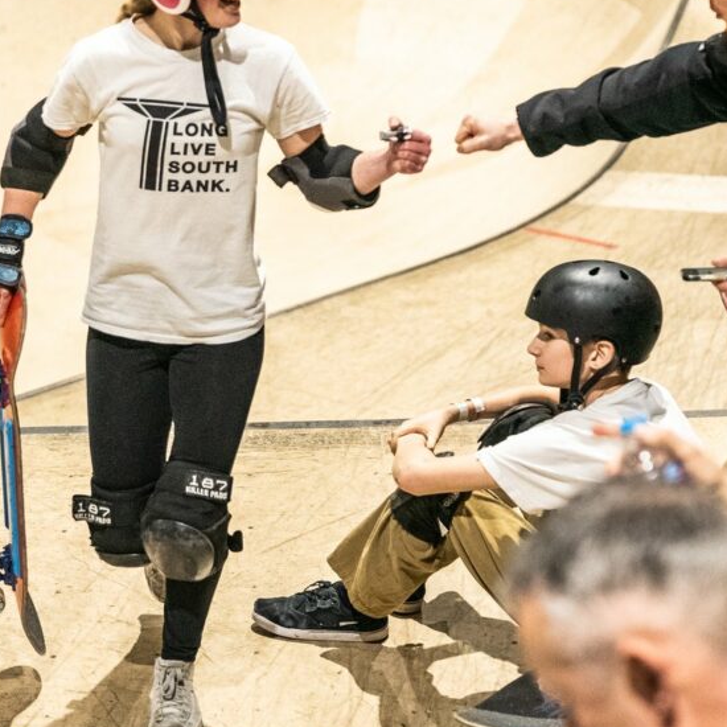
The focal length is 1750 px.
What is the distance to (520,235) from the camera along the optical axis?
27.3 ft

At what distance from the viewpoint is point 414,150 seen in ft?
15.1

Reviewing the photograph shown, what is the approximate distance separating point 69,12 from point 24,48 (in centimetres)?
49

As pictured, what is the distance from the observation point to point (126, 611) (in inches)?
208

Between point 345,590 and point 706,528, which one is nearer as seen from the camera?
point 706,528

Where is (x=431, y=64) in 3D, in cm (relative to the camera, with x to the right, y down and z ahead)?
(46, -200, 1161)

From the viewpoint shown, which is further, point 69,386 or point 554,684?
point 69,386

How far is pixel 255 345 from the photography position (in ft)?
15.3

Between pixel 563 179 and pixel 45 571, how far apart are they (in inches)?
180

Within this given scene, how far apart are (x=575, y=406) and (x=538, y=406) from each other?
16 cm

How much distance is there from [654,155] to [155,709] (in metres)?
5.30

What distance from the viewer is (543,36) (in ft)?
37.2

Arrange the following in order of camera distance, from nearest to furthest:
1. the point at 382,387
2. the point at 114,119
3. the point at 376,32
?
the point at 114,119 → the point at 382,387 → the point at 376,32

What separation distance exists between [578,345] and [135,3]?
147 cm

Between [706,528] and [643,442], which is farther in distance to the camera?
[643,442]

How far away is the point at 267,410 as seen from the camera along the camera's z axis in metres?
6.92

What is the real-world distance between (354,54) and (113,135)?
24.9 feet

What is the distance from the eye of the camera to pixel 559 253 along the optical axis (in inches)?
318

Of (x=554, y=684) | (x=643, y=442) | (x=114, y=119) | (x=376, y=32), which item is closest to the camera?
(x=554, y=684)

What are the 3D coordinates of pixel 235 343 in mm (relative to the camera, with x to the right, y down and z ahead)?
(-335, -54, 4581)

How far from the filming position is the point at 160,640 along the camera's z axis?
5148 millimetres

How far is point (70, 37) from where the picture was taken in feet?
40.8

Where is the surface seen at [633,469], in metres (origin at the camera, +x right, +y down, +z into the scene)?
(0.40, 0.16, 2.61)
